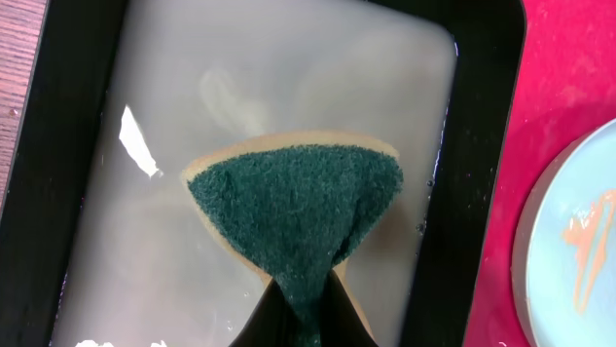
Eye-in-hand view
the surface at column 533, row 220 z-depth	17 cm
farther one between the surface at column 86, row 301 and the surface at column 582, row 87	The surface at column 582, row 87
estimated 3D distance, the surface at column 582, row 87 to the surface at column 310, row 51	17 cm
